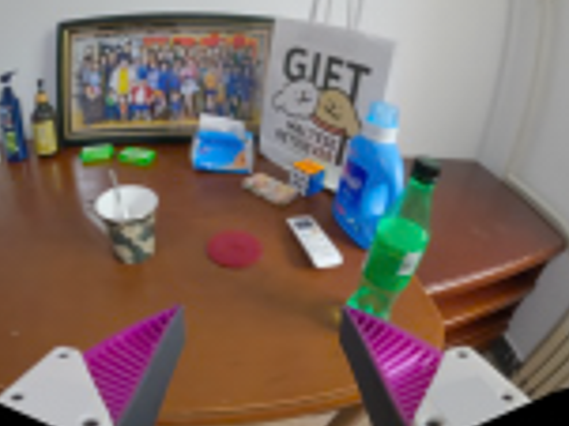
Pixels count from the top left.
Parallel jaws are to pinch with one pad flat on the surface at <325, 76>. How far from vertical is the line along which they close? approx. 90°
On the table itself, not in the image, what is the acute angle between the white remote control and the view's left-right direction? approx. 79°
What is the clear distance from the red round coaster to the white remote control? approx. 63 millimeters
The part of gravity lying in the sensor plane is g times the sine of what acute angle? approx. 56°
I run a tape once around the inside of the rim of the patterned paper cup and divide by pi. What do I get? approx. 86 millimeters
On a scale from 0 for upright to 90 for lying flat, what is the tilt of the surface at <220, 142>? approx. 1°
